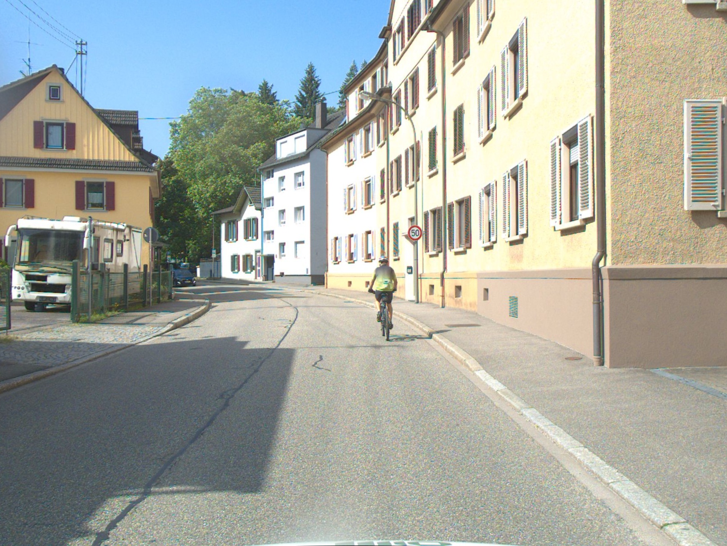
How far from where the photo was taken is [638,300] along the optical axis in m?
10.3

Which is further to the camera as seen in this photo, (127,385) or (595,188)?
(595,188)

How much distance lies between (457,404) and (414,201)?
22.7 m

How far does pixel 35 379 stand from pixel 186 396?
12.3 feet

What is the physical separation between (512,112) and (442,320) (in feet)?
20.5

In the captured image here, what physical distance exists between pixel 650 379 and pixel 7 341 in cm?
1306

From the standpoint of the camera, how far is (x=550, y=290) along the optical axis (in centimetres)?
1381

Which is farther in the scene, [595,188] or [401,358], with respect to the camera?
[401,358]

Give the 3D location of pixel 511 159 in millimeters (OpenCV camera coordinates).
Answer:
(3517, -2576, 17469)

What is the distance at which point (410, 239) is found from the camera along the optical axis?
28.9 metres

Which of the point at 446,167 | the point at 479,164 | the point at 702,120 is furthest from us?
the point at 446,167

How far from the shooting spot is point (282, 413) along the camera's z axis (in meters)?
7.95

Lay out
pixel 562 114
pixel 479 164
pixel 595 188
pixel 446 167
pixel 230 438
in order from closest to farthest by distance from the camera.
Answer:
pixel 230 438 < pixel 595 188 < pixel 562 114 < pixel 479 164 < pixel 446 167

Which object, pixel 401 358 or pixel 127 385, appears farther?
pixel 401 358

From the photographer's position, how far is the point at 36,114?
112 ft

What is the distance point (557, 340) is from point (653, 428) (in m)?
6.41

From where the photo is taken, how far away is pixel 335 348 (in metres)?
14.4

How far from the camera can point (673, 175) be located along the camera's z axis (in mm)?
10697

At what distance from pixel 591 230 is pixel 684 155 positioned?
1.73 meters

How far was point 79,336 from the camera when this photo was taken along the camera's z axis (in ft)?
60.3

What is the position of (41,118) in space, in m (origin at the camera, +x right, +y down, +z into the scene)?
(-15.16, -6.95, 34.33)

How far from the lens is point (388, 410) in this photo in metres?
8.22

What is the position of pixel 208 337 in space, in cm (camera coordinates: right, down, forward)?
(-384, 152, 1811)
